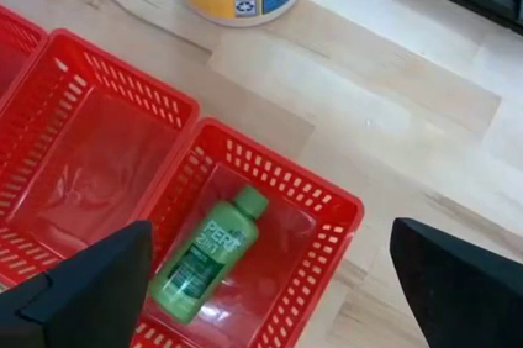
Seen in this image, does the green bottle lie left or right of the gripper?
left
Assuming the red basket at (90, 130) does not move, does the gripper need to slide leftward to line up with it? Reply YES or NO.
YES
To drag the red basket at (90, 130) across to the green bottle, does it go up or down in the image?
down
